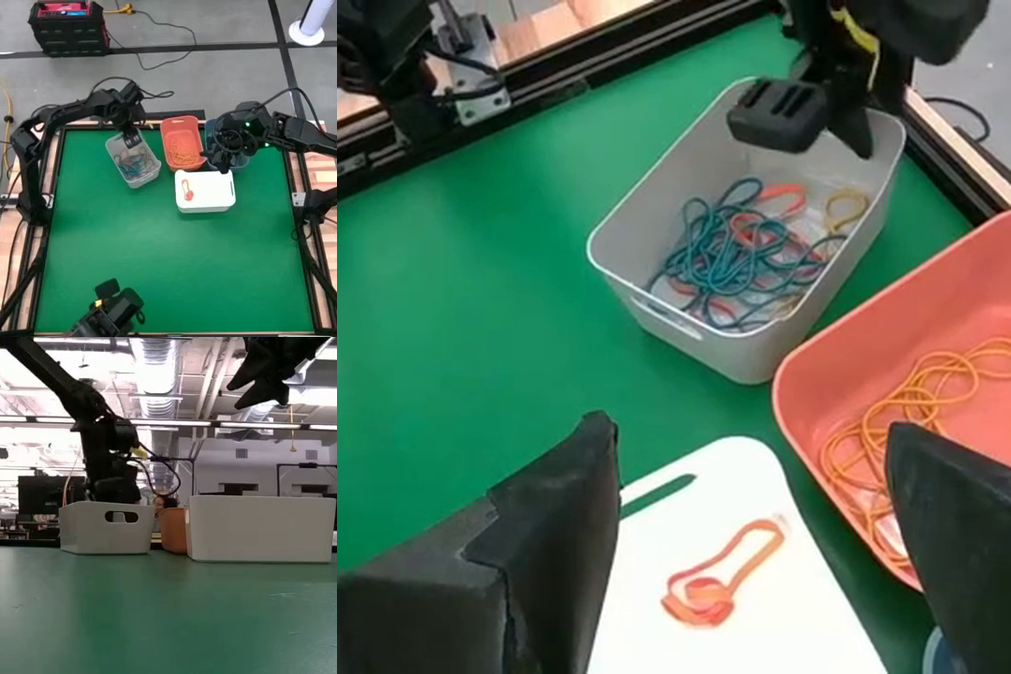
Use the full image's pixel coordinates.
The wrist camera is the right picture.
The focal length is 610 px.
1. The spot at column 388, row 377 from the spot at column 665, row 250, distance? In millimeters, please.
about 237 millimeters
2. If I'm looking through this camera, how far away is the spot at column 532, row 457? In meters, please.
about 0.415 meters
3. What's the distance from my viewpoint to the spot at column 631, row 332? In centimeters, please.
about 45.0 centimeters
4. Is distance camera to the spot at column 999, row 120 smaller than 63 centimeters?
no
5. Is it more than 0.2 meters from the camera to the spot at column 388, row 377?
yes
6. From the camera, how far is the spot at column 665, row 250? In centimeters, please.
about 46.8 centimeters
